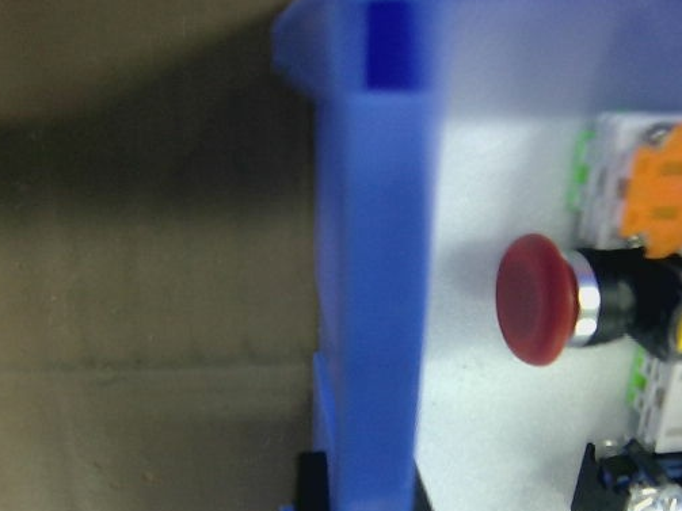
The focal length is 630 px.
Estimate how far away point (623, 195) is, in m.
0.166
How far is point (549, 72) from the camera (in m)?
0.193
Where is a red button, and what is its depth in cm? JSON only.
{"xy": [537, 286], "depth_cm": 17.8}
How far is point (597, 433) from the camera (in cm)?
23.9
